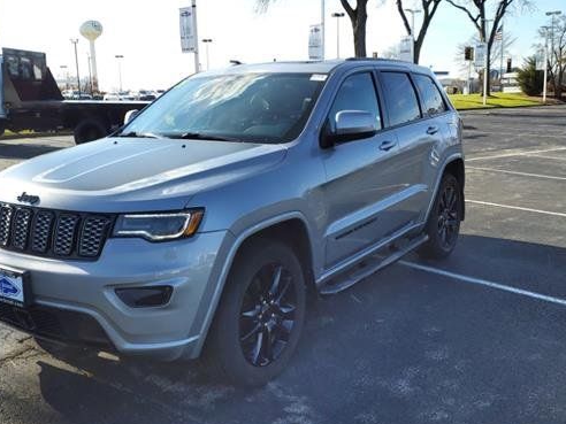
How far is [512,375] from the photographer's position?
352cm

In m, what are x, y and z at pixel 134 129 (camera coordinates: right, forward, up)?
(-1.11, 4.40, 0.61)

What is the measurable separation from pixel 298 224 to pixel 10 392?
187cm

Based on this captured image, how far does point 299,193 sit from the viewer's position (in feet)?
11.2

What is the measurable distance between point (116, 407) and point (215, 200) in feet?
4.11

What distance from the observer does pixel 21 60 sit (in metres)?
15.5

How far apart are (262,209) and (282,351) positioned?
2.95ft

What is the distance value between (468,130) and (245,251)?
1907 centimetres

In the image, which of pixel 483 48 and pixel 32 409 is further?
pixel 483 48

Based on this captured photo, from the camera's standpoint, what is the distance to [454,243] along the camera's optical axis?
5916mm

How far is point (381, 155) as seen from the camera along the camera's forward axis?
4313 mm

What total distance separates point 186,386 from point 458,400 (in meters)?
1.48

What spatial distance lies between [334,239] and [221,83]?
1565 mm

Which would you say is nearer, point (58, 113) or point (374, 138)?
point (374, 138)

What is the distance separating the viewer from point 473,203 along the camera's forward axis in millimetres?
8361

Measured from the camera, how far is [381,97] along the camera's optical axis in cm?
464

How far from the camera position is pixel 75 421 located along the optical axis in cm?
303

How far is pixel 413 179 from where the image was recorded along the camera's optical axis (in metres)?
4.92

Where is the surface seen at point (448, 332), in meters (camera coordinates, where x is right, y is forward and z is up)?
(1.12, 4.11, -0.82)

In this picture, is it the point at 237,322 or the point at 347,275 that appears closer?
the point at 237,322

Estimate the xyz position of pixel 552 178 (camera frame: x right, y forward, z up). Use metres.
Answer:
(4.61, 10.40, 0.57)

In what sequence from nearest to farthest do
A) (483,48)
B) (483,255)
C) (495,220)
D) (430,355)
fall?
(430,355) → (483,255) → (495,220) → (483,48)

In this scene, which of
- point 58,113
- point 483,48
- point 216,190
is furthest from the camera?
point 483,48
